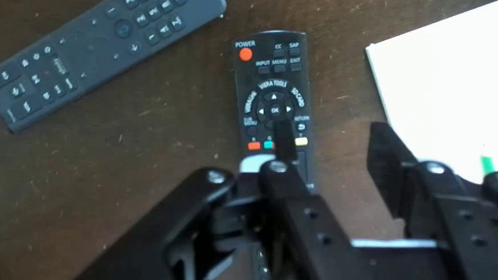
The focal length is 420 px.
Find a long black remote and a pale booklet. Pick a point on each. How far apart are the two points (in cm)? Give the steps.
Long black remote: pixel (280, 77), depth ≈ 27.5 cm
Pale booklet: pixel (478, 91), depth ≈ 30.4 cm
Offset across the image ≈ 14.6 cm
Depth offset = 30.4 − 27.5 = 2.9 cm
Straight-line distance = √(offset across the image² + depth offset²) = √(14.6² + 2.9²) = 14.9 cm
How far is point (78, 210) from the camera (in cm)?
30.6
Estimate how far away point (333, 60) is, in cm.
29.8
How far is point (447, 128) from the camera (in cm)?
30.7
